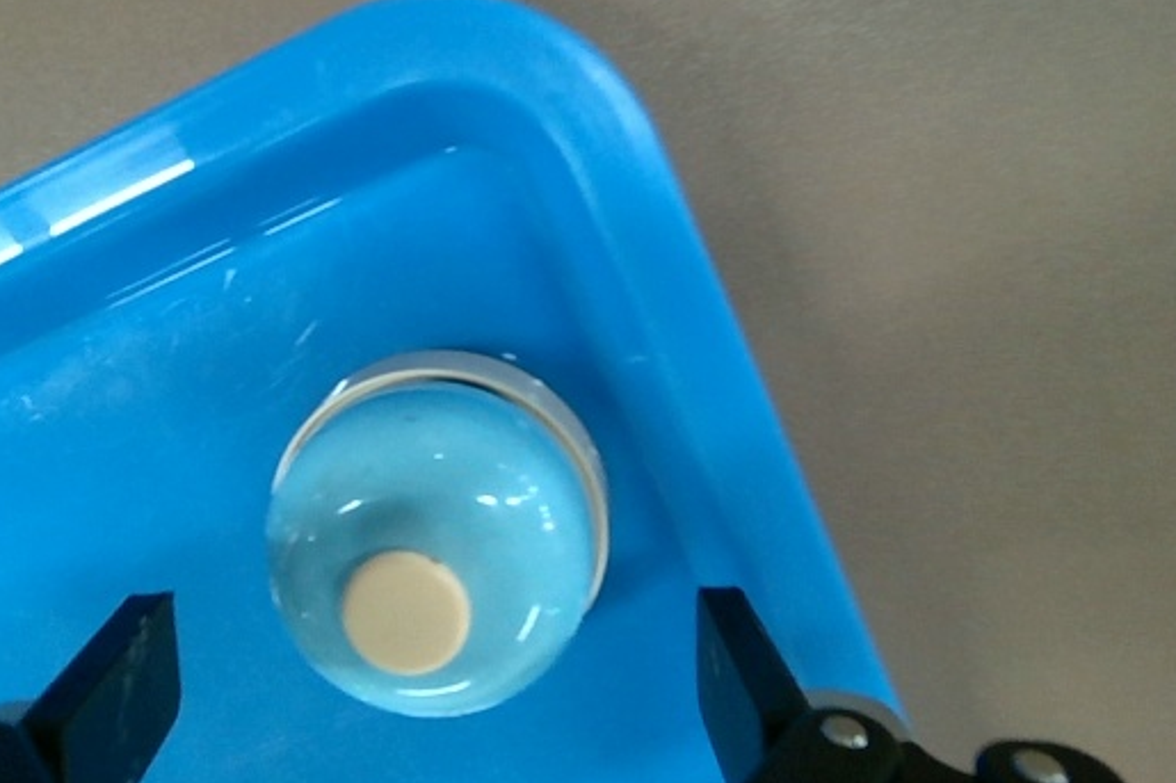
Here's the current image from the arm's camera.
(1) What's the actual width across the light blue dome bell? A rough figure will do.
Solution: roughly 59 mm
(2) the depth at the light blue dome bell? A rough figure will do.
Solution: roughly 139 mm
